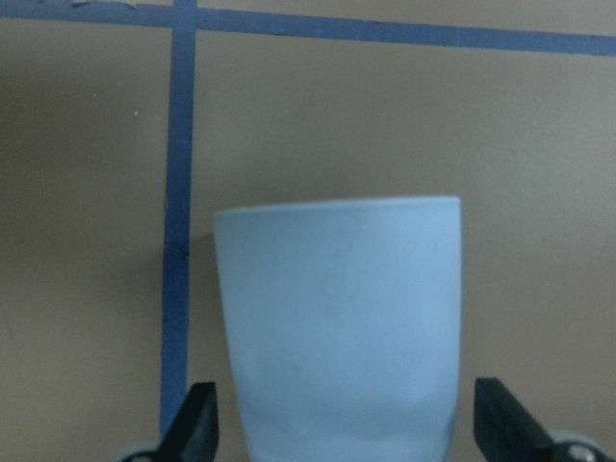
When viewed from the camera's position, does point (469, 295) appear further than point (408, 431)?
Yes

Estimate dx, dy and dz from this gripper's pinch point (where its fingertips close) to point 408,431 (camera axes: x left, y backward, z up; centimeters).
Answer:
(-2.5, -0.5, -1.6)

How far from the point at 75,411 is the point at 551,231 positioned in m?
0.213

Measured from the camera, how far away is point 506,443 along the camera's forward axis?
123 mm

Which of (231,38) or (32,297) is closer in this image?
(32,297)

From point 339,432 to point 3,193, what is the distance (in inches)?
6.13

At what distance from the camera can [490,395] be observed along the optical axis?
13.4 cm

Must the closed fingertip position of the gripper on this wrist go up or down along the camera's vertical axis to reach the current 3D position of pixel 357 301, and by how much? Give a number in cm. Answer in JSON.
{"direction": "up", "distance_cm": 3.3}

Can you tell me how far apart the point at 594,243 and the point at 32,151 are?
0.245 m

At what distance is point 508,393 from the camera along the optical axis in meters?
0.134

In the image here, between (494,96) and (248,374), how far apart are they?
0.533ft

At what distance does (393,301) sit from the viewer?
0.534 feet

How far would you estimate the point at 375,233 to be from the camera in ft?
0.539

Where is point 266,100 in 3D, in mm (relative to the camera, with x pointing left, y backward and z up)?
(18, -190, 56)

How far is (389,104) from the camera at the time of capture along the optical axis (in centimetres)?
19.7

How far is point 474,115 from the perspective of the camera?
20.3cm

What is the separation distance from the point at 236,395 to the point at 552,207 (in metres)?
0.162

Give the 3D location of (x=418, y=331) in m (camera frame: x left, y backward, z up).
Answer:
(-0.041, -0.168, -0.037)

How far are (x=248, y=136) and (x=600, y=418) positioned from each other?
0.199m

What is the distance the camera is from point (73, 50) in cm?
18.0

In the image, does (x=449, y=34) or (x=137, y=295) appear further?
(x=449, y=34)

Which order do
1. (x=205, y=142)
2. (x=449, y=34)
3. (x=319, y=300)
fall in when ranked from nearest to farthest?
(x=319, y=300), (x=205, y=142), (x=449, y=34)

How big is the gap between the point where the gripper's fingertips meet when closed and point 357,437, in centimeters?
1.7

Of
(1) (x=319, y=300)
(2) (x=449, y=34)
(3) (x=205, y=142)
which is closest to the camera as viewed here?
(1) (x=319, y=300)

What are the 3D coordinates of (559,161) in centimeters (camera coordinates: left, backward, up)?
(-11.6, -20.7, 3.3)

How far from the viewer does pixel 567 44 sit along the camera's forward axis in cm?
21.3

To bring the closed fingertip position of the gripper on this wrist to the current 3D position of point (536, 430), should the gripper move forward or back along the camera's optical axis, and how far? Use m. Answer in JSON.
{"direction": "back", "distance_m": 0.047}
